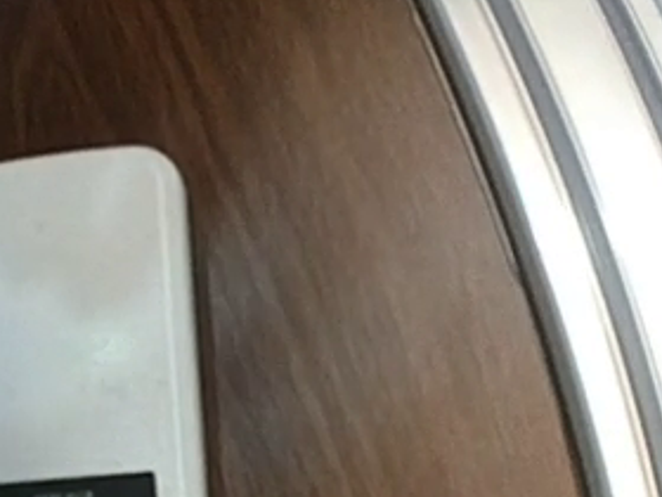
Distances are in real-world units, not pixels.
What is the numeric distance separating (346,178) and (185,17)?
54 mm

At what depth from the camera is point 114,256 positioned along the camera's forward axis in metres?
0.148

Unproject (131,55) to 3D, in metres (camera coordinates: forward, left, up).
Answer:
(0.178, 0.045, 0.046)

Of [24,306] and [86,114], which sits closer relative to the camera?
[24,306]

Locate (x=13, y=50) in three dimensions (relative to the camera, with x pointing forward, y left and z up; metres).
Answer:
(0.177, 0.074, 0.049)

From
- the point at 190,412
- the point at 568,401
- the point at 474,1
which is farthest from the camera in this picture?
the point at 474,1

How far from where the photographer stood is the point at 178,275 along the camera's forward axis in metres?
0.150

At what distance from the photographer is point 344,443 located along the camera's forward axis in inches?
6.33

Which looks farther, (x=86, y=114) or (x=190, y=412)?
(x=86, y=114)

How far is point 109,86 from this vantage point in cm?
17.6

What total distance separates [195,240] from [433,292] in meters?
0.052

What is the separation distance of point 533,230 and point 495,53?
4.3 centimetres

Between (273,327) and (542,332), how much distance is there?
58 mm

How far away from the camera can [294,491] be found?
158 millimetres

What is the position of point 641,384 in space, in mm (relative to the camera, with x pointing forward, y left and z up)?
(168, -70, -28)

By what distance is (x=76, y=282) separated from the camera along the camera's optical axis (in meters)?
0.146

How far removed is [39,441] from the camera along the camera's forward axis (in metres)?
0.138

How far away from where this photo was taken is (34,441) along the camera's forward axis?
0.138 m

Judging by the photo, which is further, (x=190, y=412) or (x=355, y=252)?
(x=355, y=252)

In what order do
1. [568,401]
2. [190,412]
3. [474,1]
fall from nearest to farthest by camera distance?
[190,412]
[568,401]
[474,1]

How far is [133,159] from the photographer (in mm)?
153

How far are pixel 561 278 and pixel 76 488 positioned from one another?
0.111m

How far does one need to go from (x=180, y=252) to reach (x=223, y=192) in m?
0.024
